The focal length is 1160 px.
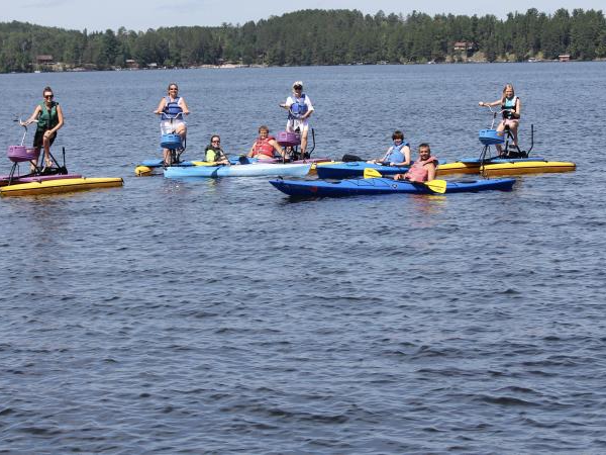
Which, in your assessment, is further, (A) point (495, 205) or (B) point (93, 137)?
(B) point (93, 137)

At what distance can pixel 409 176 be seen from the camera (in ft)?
98.7

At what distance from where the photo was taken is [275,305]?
19362 mm

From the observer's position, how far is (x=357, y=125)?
2633 inches

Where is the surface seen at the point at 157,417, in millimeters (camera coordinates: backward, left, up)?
(-14145, 1769, -2296)

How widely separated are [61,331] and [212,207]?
1208 cm

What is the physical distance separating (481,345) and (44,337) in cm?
659

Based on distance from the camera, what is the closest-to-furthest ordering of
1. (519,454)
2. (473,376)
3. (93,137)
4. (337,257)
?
(519,454), (473,376), (337,257), (93,137)

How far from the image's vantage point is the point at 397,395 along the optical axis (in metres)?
14.6

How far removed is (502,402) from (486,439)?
1.21 metres

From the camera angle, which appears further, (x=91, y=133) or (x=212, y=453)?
(x=91, y=133)

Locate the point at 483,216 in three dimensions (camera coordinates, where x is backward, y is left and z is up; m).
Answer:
(-27.55, -4.29, 0.25)

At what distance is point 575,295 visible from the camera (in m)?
19.5

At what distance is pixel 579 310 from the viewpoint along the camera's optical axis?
18485 millimetres

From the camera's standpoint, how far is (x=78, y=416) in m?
14.3

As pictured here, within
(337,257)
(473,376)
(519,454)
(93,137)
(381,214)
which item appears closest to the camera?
(519,454)

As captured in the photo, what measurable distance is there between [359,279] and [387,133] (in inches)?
1507

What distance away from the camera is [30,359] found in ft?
54.6

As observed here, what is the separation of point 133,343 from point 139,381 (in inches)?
73.8

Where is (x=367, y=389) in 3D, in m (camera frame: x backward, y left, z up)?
(-14.87, -0.82, -2.08)

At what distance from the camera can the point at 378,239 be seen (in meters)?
25.0

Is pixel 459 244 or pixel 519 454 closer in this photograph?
pixel 519 454

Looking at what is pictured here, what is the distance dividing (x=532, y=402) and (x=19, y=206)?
1908 cm
